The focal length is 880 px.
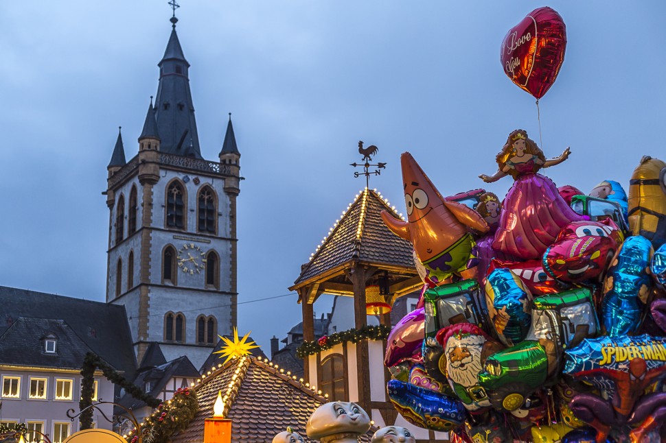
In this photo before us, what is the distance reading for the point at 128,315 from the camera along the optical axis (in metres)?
67.4

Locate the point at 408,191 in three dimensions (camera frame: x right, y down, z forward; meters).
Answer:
(0.63, -0.25, 7.33)

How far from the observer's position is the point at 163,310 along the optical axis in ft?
218

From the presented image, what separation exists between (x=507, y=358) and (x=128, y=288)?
65.0 m

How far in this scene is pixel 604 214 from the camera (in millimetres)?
6984

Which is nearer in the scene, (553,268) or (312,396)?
(553,268)

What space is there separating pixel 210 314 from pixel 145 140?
14581mm

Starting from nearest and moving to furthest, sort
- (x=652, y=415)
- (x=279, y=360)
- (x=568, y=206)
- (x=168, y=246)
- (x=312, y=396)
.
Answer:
(x=652, y=415)
(x=568, y=206)
(x=312, y=396)
(x=279, y=360)
(x=168, y=246)

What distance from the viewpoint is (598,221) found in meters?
6.82

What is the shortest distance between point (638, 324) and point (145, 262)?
6302 centimetres

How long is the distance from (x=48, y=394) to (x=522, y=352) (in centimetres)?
4339

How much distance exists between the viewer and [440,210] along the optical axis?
23.5 ft

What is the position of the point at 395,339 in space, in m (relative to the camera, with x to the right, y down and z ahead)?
(0.55, 1.04, 7.70)

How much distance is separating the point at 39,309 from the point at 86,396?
91.2ft

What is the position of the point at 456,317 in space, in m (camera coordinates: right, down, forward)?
(0.93, 0.72, 6.61)

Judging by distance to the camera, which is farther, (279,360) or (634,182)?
(279,360)

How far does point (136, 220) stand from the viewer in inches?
2746

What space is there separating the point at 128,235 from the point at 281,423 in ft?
202

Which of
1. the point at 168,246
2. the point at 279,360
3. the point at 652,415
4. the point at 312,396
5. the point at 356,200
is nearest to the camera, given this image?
the point at 652,415

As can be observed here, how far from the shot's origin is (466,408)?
6.77m

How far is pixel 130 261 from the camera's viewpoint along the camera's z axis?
69.6 meters

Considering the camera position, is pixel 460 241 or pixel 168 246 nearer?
pixel 460 241

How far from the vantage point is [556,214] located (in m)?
6.73
